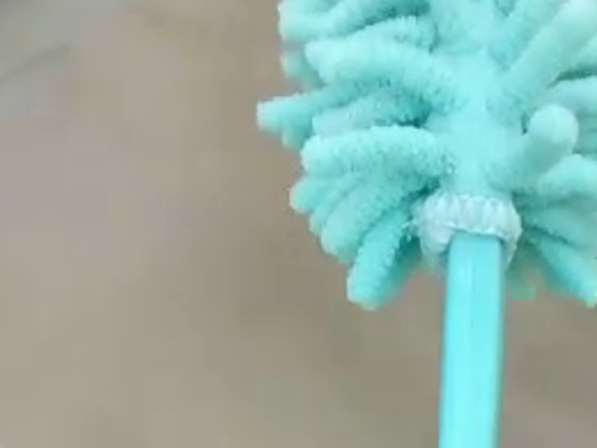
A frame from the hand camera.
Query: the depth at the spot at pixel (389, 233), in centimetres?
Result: about 14.5 centimetres
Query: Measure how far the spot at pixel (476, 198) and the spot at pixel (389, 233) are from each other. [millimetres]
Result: about 18 millimetres
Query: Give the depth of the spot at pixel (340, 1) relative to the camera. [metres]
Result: about 0.151 metres
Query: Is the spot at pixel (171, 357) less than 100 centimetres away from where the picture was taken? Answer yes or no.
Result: yes
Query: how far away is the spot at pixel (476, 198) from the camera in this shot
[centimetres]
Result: about 13.5 centimetres
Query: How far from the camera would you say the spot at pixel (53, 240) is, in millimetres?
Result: about 736 millimetres
